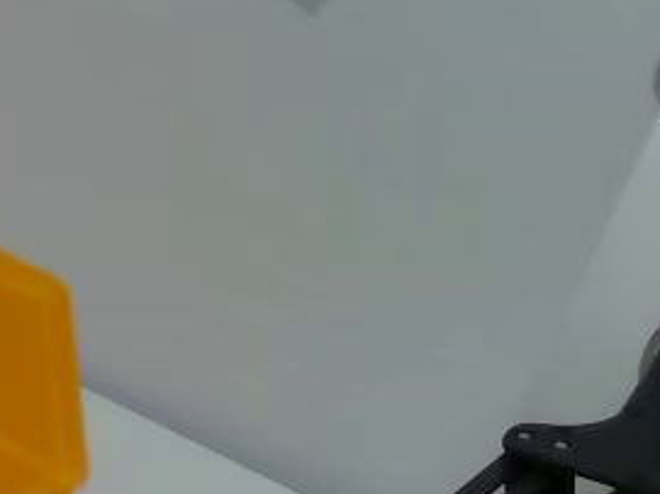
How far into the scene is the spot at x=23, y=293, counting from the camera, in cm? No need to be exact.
Maybe 51 centimetres.
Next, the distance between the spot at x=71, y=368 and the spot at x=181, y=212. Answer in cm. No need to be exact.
About 33 centimetres.
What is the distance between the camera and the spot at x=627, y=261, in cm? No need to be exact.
About 197 centimetres.
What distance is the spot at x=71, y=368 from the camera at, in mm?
About 515 millimetres.
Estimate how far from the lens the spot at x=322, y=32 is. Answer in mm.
Somewhere near 822 millimetres.
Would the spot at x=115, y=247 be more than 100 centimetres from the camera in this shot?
Nope
